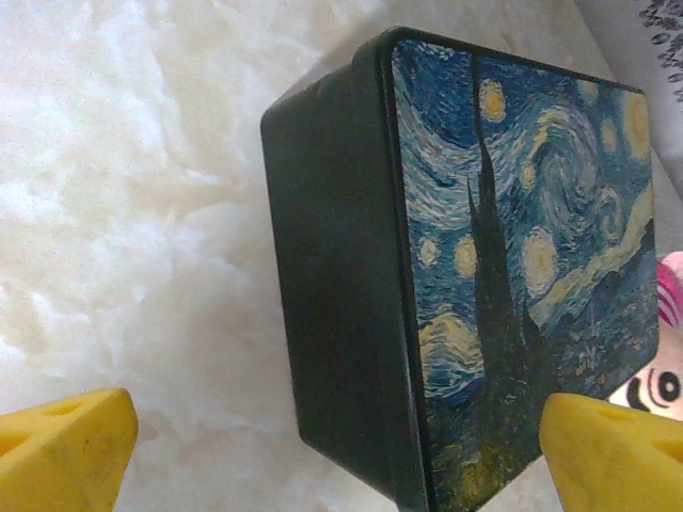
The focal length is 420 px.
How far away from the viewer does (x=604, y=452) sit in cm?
7.4

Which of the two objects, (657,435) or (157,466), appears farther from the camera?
(157,466)

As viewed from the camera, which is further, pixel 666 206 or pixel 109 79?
pixel 666 206

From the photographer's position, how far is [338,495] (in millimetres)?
229

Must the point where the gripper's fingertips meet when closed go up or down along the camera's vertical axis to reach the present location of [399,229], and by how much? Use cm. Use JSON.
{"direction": "up", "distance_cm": 4.4}

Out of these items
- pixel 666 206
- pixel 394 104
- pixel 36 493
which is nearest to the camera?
pixel 36 493

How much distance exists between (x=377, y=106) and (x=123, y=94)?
102 mm

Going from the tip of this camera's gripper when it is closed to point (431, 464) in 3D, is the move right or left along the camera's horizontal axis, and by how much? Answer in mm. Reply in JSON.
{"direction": "right", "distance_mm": 33}

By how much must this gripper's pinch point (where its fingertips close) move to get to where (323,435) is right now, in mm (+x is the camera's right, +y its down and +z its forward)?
(-6, 47, 99)

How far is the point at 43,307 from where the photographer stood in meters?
0.148

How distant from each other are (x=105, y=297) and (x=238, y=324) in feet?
0.187

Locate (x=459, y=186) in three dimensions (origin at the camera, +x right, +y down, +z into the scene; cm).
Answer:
(4.6, -2.7, 15.3)

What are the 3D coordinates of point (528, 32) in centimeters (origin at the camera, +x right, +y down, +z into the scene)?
(16.1, -18.8, 34.4)

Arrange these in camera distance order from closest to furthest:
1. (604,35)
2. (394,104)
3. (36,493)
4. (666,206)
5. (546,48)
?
1. (36,493)
2. (394,104)
3. (546,48)
4. (604,35)
5. (666,206)

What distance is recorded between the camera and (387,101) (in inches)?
5.19

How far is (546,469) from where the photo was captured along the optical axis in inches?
14.50

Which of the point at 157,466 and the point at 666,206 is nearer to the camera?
the point at 157,466

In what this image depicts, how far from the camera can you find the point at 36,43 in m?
0.146

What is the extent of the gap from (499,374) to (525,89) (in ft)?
0.400

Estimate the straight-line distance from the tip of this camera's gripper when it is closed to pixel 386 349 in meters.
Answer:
0.053

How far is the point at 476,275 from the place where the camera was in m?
0.160

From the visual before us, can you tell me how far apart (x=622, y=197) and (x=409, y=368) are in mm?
194

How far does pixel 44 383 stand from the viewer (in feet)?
0.487

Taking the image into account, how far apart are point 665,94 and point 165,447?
597 millimetres

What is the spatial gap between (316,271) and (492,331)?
0.075 metres

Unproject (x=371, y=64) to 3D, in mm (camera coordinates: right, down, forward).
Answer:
(12, -61, 132)

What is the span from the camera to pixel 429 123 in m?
0.143
